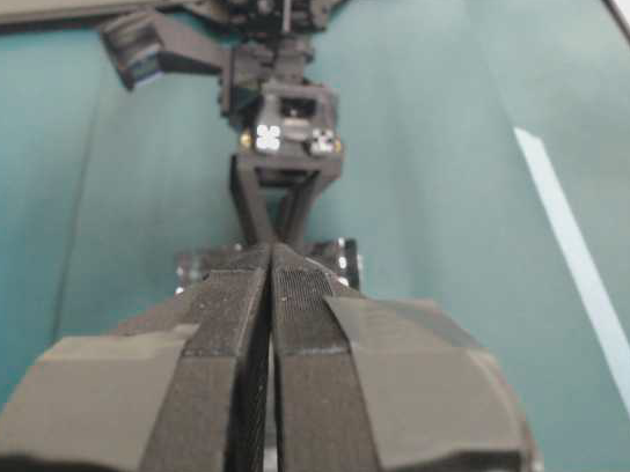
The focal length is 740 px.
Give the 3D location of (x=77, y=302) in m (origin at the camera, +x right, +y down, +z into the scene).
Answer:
(-0.138, 0.039, 0.425)

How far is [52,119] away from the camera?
54.8cm

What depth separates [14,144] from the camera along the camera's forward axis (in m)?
0.530

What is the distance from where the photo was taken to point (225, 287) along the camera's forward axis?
0.373 ft

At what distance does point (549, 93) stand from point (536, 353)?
232mm

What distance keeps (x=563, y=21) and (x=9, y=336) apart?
48.2 centimetres

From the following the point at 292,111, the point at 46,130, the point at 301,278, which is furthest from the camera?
the point at 46,130

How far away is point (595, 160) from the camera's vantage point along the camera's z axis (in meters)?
0.489

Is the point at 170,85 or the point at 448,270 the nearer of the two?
the point at 448,270

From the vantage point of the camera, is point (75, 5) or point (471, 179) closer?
point (471, 179)

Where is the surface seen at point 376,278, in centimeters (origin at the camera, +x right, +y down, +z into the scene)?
(3.6, 2.4, 42.8)

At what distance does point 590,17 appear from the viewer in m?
0.607

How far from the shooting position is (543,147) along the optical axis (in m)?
0.500

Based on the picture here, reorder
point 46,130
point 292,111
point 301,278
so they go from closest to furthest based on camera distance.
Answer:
point 301,278 < point 292,111 < point 46,130

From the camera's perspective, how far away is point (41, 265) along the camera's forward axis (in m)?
0.446

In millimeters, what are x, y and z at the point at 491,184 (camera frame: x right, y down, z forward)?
(113, -33, 477)

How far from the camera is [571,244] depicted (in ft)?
1.442

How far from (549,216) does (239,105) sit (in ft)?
0.662

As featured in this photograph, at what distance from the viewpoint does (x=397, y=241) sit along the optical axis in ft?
1.466

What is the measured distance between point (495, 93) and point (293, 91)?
194 millimetres

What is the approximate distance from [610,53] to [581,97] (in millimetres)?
65

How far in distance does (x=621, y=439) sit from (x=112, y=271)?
29.0cm

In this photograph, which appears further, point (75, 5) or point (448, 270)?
point (75, 5)
